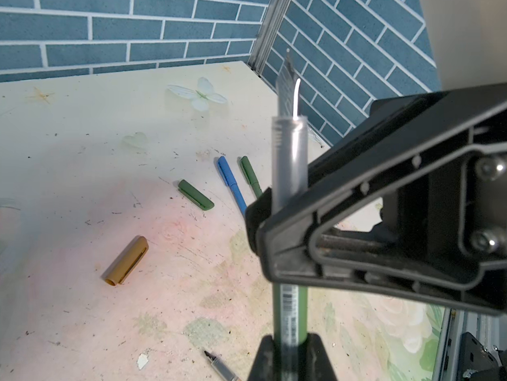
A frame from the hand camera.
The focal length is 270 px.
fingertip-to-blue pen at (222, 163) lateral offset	0.11 m to the left
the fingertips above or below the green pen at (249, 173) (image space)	Below
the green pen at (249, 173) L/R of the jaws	Left
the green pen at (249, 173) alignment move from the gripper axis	0.06 m to the left, 0.11 m down
